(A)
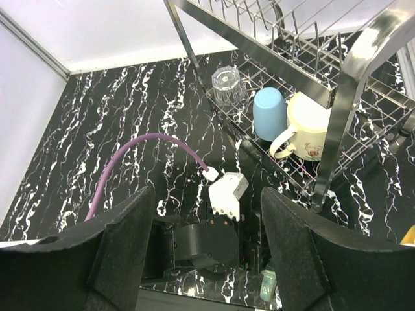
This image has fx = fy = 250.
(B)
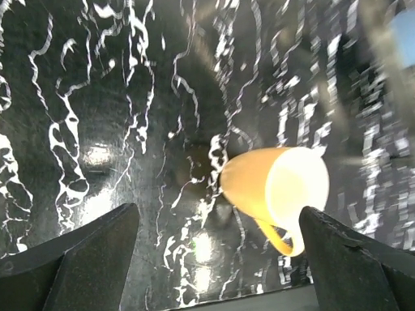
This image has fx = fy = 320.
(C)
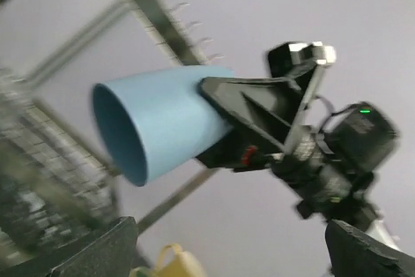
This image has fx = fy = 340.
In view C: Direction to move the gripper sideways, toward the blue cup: left.
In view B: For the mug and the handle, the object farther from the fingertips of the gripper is the handle.
